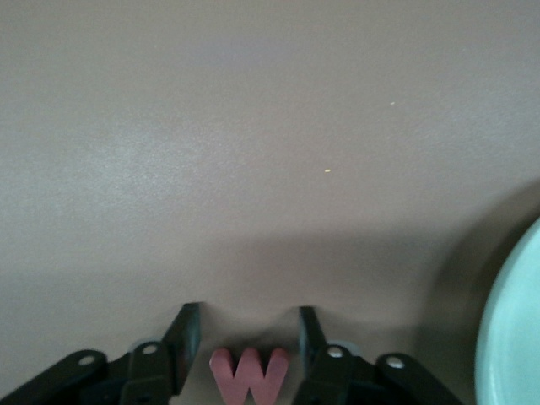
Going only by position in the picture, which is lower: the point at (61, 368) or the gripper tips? the point at (61, 368)
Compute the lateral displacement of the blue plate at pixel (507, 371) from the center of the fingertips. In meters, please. 0.115 right
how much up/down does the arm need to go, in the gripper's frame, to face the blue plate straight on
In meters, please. 0.012 down
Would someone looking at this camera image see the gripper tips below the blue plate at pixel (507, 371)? no
